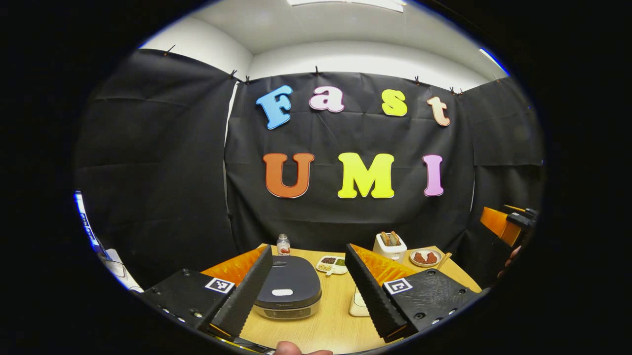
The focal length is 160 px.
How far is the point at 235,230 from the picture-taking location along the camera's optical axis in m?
0.945

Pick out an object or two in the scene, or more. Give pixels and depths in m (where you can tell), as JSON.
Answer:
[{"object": "small bottle", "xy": [283, 245], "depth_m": 0.618}, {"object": "divided dish", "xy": [332, 265], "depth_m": 0.637}, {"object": "white oval button", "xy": [282, 292], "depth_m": 0.274}, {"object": "wooden table", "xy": [335, 320]}]

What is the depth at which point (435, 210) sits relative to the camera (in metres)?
0.751

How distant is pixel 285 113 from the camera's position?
92.9 centimetres

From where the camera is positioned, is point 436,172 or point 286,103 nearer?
point 436,172

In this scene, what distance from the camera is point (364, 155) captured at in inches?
34.35

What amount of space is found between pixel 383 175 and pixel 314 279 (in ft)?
2.385

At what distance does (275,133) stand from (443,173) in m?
1.109

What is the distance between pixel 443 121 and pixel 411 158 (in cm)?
44.9

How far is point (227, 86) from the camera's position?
32.19 inches

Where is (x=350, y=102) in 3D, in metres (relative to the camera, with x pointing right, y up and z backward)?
(0.227, 0.561, -0.888)

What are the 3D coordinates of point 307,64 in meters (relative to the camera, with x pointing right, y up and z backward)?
(-0.065, 1.040, -0.933)

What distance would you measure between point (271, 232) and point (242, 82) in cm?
128.6

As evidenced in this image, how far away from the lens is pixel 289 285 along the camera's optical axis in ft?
1.004

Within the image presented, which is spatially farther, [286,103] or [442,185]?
[286,103]

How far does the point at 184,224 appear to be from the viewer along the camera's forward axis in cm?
61.0

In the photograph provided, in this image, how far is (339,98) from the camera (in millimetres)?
889
